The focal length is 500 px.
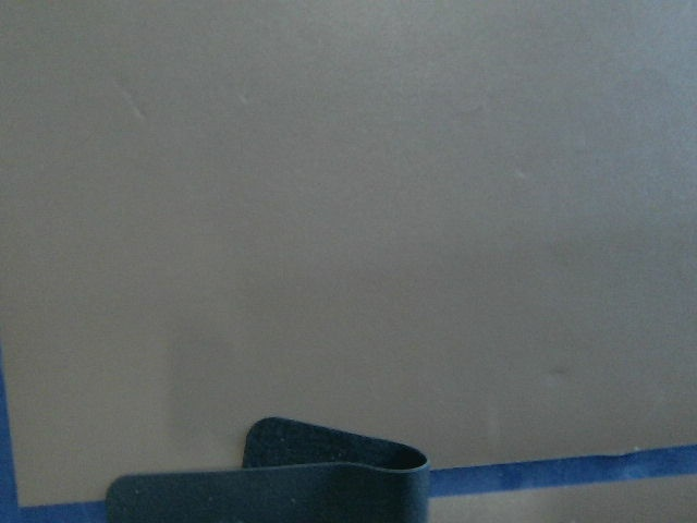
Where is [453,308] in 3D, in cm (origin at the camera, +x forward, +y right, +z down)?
(18.9, 3.9, 1.8)

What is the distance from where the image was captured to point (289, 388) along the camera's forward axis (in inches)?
7.70

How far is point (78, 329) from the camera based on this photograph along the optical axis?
207 millimetres

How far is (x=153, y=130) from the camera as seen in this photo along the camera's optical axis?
20.4 centimetres

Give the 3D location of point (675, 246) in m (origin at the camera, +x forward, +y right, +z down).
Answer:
(0.180, 0.117, -0.005)

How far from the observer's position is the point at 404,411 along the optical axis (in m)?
0.190

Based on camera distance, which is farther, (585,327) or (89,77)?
(89,77)

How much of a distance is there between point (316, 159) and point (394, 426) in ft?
0.349

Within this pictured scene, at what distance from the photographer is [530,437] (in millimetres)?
184

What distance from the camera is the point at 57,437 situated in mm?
207

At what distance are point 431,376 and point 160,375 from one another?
0.353 feet

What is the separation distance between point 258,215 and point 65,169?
0.085 meters

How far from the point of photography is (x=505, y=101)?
188 mm

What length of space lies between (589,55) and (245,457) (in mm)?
199

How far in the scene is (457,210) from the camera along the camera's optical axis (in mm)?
189

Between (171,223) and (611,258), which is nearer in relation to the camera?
(611,258)

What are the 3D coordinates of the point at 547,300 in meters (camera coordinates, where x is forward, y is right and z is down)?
(0.185, 0.072, 0.015)

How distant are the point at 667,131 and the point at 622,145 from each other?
0.64 inches

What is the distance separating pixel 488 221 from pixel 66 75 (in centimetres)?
18.2

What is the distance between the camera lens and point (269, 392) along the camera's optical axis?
0.645ft
